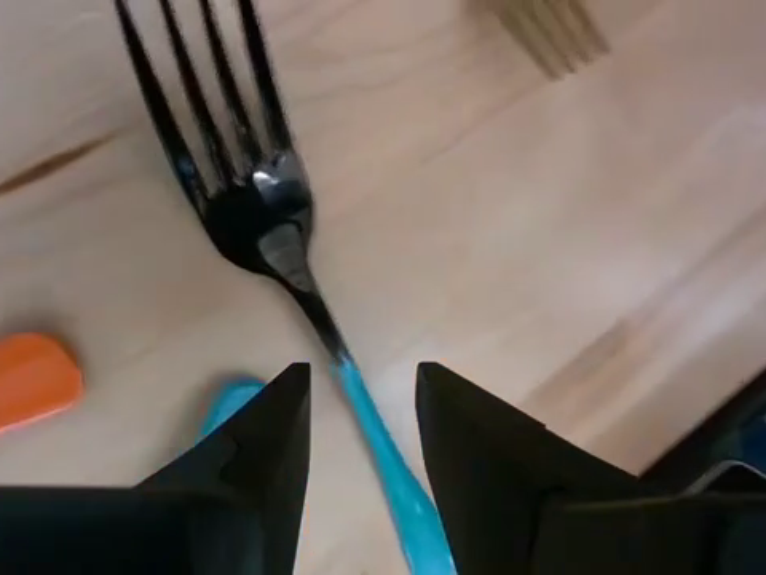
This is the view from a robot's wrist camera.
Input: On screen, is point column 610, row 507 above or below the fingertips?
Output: below
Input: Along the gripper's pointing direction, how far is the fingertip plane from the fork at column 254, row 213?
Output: roughly 1.5 centimetres
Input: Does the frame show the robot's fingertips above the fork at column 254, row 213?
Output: no
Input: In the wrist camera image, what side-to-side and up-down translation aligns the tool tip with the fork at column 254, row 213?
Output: left: 2.3 centimetres / up: 3.3 centimetres
